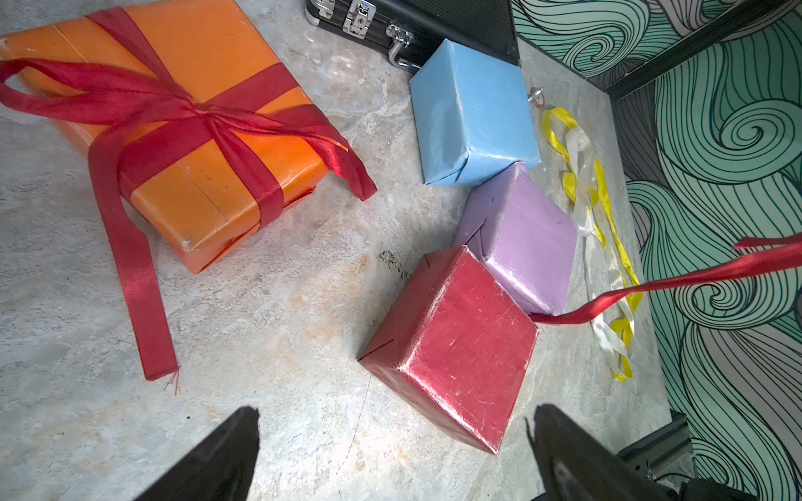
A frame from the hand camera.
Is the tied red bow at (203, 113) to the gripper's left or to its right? My answer: left.
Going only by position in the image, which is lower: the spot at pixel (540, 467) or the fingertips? The spot at pixel (540, 467) is lower in the image.
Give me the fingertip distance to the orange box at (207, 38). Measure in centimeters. 24.8 centimeters from the fingertips.
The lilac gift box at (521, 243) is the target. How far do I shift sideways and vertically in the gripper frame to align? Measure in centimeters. It's 13.9 centimeters right and 4.1 centimeters down.
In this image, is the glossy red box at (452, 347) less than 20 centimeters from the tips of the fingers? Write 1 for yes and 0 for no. 1
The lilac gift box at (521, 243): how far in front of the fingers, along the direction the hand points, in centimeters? Roughly 22.1 centimeters.
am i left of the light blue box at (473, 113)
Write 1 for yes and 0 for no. 1
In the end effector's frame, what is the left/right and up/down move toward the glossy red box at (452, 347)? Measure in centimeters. You'd move 5.0 centimeters right and 9.1 centimeters down.
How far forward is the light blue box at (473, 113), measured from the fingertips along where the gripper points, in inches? About 11.1 inches.
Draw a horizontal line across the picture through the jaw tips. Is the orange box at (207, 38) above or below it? The orange box at (207, 38) appears above the jaw tips in the picture.
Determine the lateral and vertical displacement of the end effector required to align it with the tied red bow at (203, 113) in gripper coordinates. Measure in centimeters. It's 12.0 centimeters left and 8.3 centimeters up in the gripper's frame.
